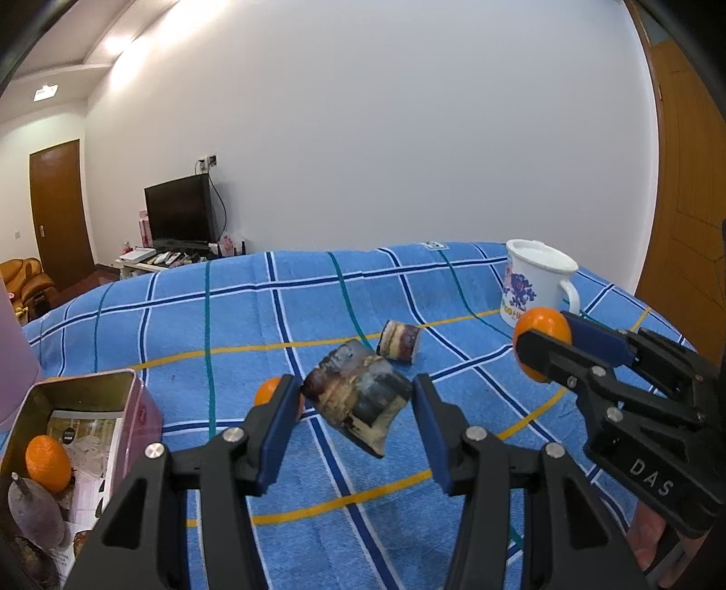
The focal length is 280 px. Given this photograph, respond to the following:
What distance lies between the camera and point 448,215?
111.9 cm

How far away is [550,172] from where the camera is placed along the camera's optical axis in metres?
0.851

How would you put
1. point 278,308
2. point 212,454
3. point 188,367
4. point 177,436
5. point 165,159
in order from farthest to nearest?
point 165,159 → point 278,308 → point 188,367 → point 177,436 → point 212,454

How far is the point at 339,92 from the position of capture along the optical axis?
99.9cm

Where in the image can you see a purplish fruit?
(36, 514)

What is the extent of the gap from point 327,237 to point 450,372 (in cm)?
123.2

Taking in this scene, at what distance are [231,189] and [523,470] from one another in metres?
1.748

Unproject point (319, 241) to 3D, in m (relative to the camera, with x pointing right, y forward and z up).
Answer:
(-0.188, 1.394, 0.356)

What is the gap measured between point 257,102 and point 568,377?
5.490ft

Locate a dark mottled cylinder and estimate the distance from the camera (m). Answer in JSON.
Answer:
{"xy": [359, 400], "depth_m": 0.102}

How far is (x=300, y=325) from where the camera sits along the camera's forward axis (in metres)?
0.280

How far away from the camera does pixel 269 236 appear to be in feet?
4.851

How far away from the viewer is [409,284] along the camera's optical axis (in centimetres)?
33.3

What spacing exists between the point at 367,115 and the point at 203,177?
0.984 m

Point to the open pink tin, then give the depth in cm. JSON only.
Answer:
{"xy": [135, 408], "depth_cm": 13.4}

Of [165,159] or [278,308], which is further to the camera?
[165,159]

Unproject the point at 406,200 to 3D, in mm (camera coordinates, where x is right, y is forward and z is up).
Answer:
(226, 1155, 492)

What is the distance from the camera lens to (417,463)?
0.517 ft

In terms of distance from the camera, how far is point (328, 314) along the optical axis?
295mm

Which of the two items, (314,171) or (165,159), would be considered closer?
(314,171)
